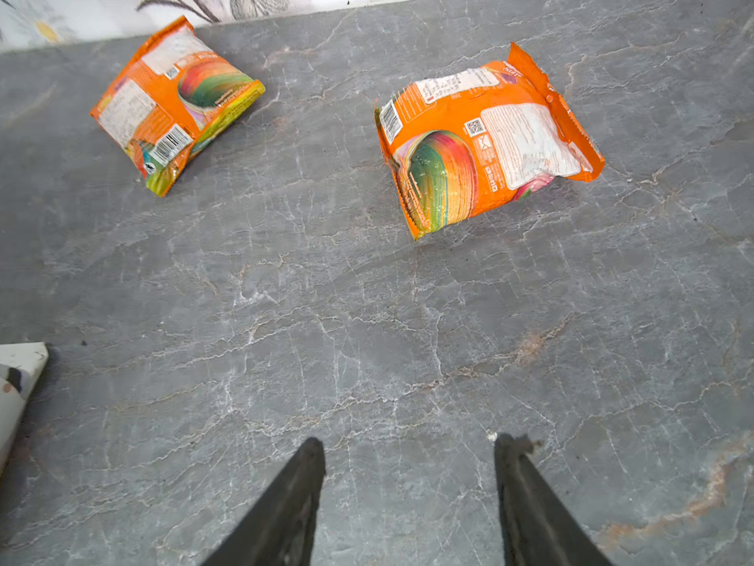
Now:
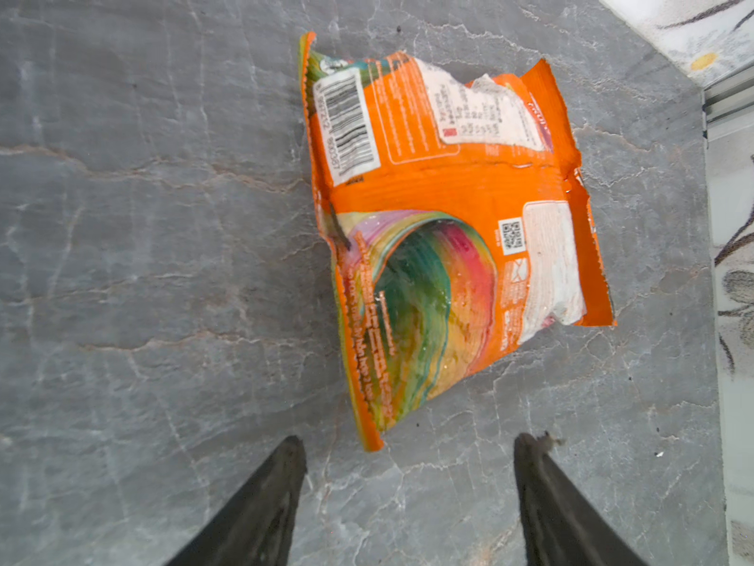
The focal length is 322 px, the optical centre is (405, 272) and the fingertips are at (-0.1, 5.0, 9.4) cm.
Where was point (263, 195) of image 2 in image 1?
[371, 171]
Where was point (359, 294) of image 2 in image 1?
[403, 179]
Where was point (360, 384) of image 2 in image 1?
[408, 212]
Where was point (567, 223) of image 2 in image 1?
[530, 112]
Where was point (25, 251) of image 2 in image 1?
[301, 209]
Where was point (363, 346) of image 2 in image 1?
[408, 198]
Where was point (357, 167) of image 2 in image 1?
[395, 133]
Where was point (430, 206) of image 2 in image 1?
[425, 130]
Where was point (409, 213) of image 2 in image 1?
[416, 137]
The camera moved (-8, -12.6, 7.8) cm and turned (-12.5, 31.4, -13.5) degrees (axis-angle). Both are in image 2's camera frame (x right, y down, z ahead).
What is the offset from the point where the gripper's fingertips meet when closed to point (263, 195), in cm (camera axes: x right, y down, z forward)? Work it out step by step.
Same point in image 1: (371, 171)
Lens distortion: small
With the camera's turn undone = (371, 171) rotated by (12.5, -31.4, 13.5) degrees = (190, 16)
Shift in y = 16 - 195 = -179 px
Pixels from centre = 16 - 272 = -256 px
Depth = (focal length * move down - pixels from centre * move ahead) / shift = (322 * (-12.6) - (-256) * 7.8) / (-179) = (-4057.2 - (-1996.8)) / (-179) = -2060.4 / (-179) = 11.5 cm
Right of the camera: about -5.1 cm
Down from the camera: about -2.6 cm
From the fingertips = (right, down, depth) - fingertips = (-5.1, -2.6, 11.5) - (-0.1, 5.0, 9.4) = (-5.0, -7.6, 2.1) cm
Between the fingers? no
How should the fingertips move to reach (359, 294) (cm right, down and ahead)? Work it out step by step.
Same point in image 1: (403, 179)
Lens distortion: small
With the camera's turn undone = (403, 179) rotated by (12.5, -31.4, 13.5) degrees = (237, 51)
Shift in y = 51 - 294 = -243 px
Pixels from centre = 51 - 272 = -221 px
Depth = (focal length * move down - pixels from centre * move ahead) / shift = (322 * (-12.6) - (-221) * 7.8) / (-243) = (-4057.2 - (-1723.8)) / (-243) = -2333.4 / (-243) = 9.6 cm
Right of the camera = (x - centre x) * depth / focal length = (359 - 405) * 9.6 / 322 = -1.4 cm
Down from the camera = (y - centre y) * depth / focal length = (294 - 272) * 9.6 / 322 = 0.7 cm
From the fingertips = (right, down, depth) - fingertips = (-1.4, 0.7, 9.6) - (-0.1, 5.0, 9.4) = (-1.3, -4.3, 0.2) cm
Between the fingers? no
